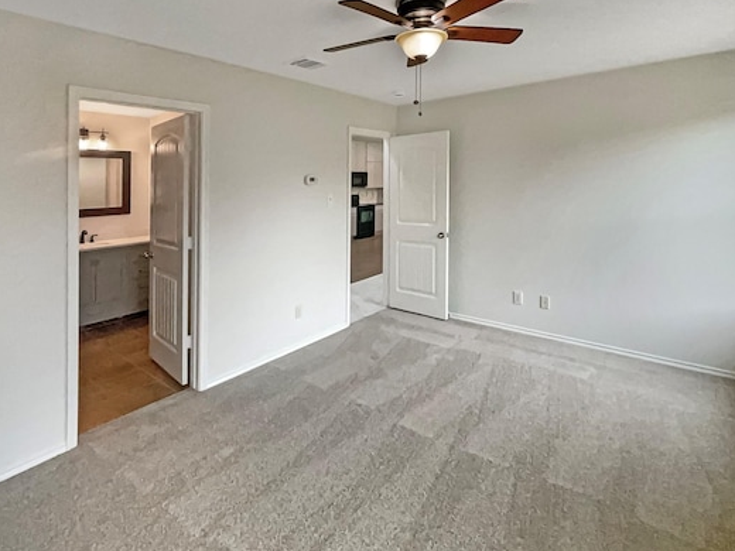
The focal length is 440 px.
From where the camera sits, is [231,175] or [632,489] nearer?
[632,489]

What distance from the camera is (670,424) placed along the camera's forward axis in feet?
9.50

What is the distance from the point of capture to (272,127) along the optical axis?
3.61m

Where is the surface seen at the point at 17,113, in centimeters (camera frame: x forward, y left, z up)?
(218, 180, 83)

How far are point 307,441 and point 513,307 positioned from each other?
9.35ft

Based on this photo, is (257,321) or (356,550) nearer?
(356,550)

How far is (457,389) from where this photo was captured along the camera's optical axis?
3336 mm

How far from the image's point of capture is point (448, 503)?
212cm

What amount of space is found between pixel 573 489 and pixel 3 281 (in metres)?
3.10

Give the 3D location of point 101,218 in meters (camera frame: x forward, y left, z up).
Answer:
(5.10, 3.19, 0.68)

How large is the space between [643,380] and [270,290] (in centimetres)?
308

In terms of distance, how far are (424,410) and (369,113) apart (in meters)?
3.21

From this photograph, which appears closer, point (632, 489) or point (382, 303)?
point (632, 489)

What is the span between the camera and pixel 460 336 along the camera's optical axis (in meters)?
4.48

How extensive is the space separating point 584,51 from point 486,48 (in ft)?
2.42

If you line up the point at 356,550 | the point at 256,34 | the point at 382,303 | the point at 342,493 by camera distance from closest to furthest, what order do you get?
the point at 356,550 → the point at 342,493 → the point at 256,34 → the point at 382,303

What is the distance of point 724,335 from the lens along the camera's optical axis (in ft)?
11.7

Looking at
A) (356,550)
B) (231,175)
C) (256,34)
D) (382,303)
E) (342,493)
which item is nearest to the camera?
(356,550)

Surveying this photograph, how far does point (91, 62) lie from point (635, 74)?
13.1 feet

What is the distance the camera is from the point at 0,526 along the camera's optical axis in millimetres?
1888

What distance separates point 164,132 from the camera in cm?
341

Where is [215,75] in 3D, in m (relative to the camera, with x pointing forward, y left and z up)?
(3.14, 1.11, 1.45)

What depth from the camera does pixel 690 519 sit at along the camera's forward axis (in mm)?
2054
